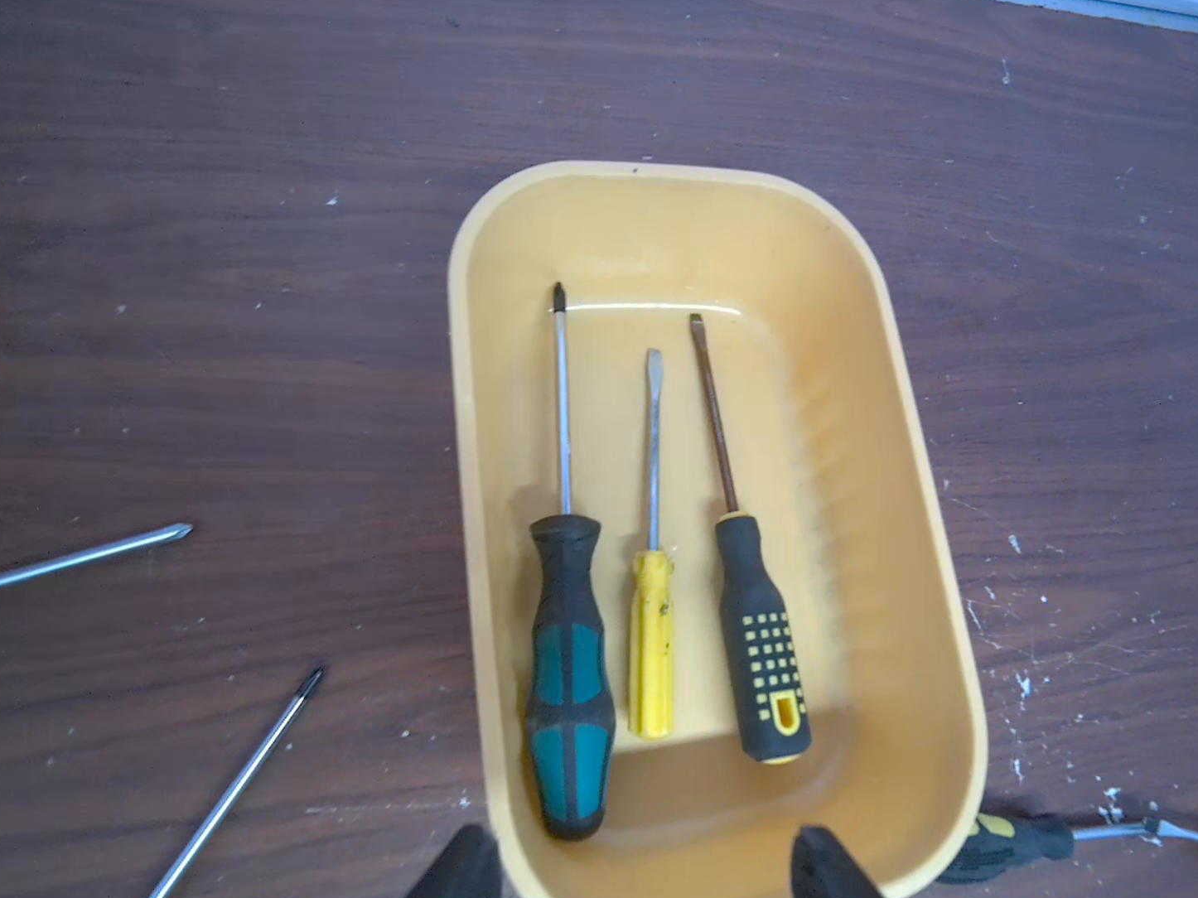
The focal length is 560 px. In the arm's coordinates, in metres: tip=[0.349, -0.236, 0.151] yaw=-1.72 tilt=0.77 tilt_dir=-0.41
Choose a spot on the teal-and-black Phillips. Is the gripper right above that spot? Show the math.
Teal-and-black Phillips: pixel (571, 670)
Going straight down, the gripper lands at: (565, 759)
Error right in the picture ≈ 0.002 m
Error up in the picture ≈ 0.027 m
Picture right, in the arm's axes = (cos(yaw), sin(yaw)) = (cos(-1.72), sin(-1.72)) = (-0.149, -0.989)
Picture up, in the arm's axes = (-sin(yaw), cos(yaw)) = (0.989, -0.149)
Move = error right × picture right + error up × picture up = 0.002 × (-0.149, -0.989) + 0.027 × (0.989, -0.149) = (0.026, -0.006) m
Target = tip + move = (0.349, -0.236) + (0.026, -0.006) = (0.375, -0.242) m
Distance to move = √(0.026² + (-0.006)²) = 0.027 m
Lined up (within 0.02 m)? 0.027 ≥ 0.02, so no
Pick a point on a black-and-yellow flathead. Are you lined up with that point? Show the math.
Black-and-yellow flathead: pixel (762, 643)
Going straight down, the gripper lands at: (565, 759)
Error right in the picture ≈ 0.076 m
Error up in the picture ≈ 0.036 m
Picture right, in the arm's axes = (cos(yaw), sin(yaw)) = (cos(-1.72), sin(-1.72)) = (-0.149, -0.989)
Picture up, in the arm's axes = (-sin(yaw), cos(yaw)) = (0.989, -0.149)
Move = error right × picture right + error up × picture up = 0.076 × (-0.149, -0.989) + 0.036 × (0.989, -0.149) = (0.024, -0.081) m
Target = tip + move = (0.349, -0.236) + (0.024, -0.081) = (0.373, -0.317) m
Distance to move = √(0.024² + (-0.081)²) = 0.084 m
Lined up (within 0.02 m)? 0.084 ≥ 0.02, so no
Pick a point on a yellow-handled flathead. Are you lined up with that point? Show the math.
Yellow-handled flathead: pixel (654, 643)
Going straight down, the gripper lands at: (565, 759)
Error right in the picture ≈ 0.036 m
Error up in the picture ≈ 0.037 m
Picture right, in the arm's axes = (cos(yaw), sin(yaw)) = (cos(-1.72), sin(-1.72)) = (-0.149, -0.989)
Picture up, in the arm's axes = (-sin(yaw), cos(yaw)) = (0.989, -0.149)
Move = error right × picture right + error up × picture up = 0.036 × (-0.149, -0.989) + 0.037 × (0.989, -0.149) = (0.031, -0.041) m
Target = tip + move = (0.349, -0.236) + (0.031, -0.041) = (0.380, -0.277) m
Distance to move = √(0.031² + (-0.041)²) = 0.051 m
Lined up (within 0.02 m)? 0.051 ≥ 0.02, so no
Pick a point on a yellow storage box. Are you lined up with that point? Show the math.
Yellow storage box: pixel (866, 464)
Going straight down, the gripper lands at: (565, 759)
Error right in the picture ≈ 0.118 m
Error up in the picture ≈ 0.103 m
Picture right, in the arm's axes = (cos(yaw), sin(yaw)) = (cos(-1.72), sin(-1.72)) = (-0.149, -0.989)
Picture up, in the arm's axes = (-sin(yaw), cos(yaw)) = (0.989, -0.149)
Move = error right × picture right + error up × picture up = 0.118 × (-0.149, -0.989) + 0.103 × (0.989, -0.149) = (0.084, -0.132) m
Target = tip + move = (0.349, -0.236) + (0.084, -0.132) = (0.433, -0.368) m
Distance to move = √(0.084² + (-0.132)²) = 0.156 m
Lined up (within 0.02 m)? 0.156 ≥ 0.02, so no
